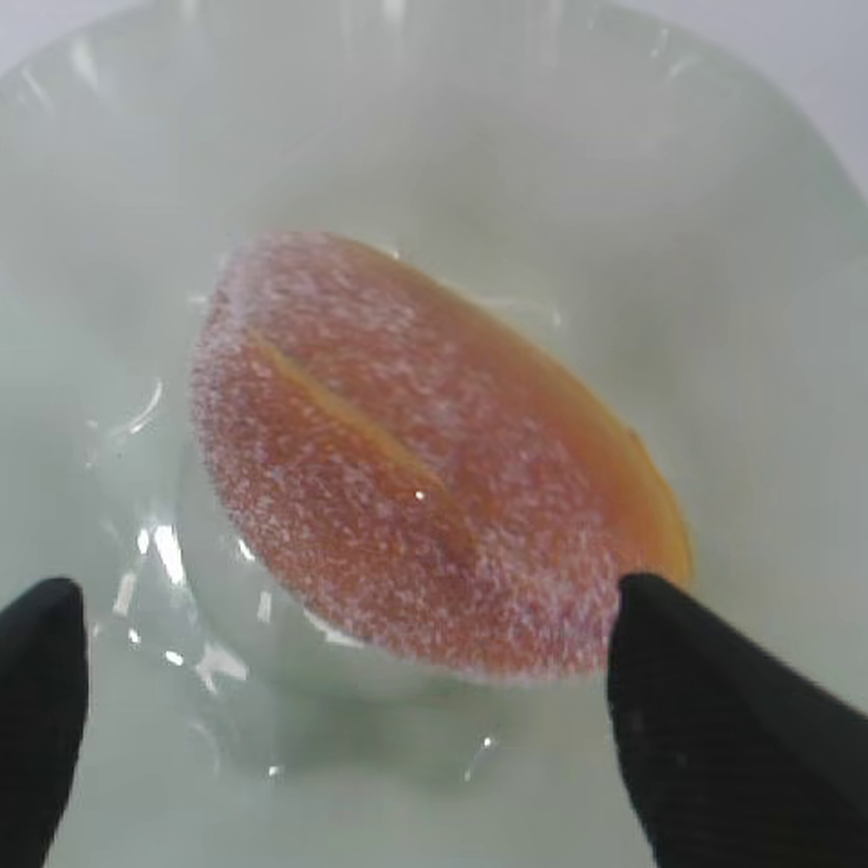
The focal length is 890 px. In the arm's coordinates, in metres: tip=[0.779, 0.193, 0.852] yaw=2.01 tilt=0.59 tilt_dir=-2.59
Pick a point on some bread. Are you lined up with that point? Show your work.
Bread: at (415, 469)
Going straight down, the gripper lands at: (362, 629)
Gap right in the image: about 0.010 m
Gap up in the image: about 0.026 m
Image right, in the arm's axes = (cos(yaw), sin(yaw)) = (cos(2.01), sin(2.01)) = (-0.425, 0.905)
Image up, in the arm's axes = (-sin(yaw), cos(yaw)) = (-0.905, -0.425)
Move = gap right * image right + gap up * image up = 0.010 * (-0.425, 0.905) + 0.026 * (-0.905, -0.425) = (-0.028, -0.002) m
Target = tip + move = (0.779, 0.193) + (-0.028, -0.002) = (0.751, 0.191) m
Length of the move = sqrt((-0.028)^2 + (-0.002)^2) = 0.028 m
Lined up (within 0.02 m)? 0.028 >= 0.02, so no
